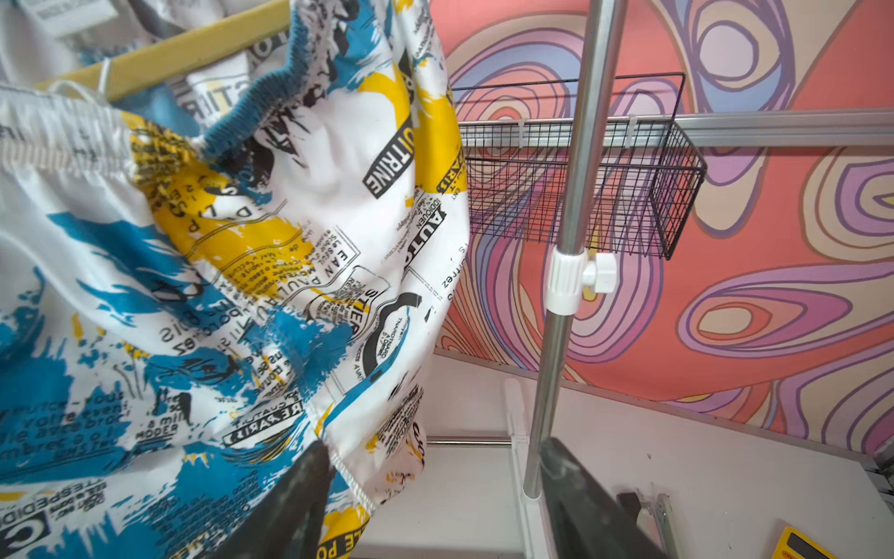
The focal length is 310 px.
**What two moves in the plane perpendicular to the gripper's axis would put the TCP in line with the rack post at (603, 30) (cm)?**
Right 9.3 cm and up 12.5 cm.

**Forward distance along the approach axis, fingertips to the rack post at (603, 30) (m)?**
0.148 m.

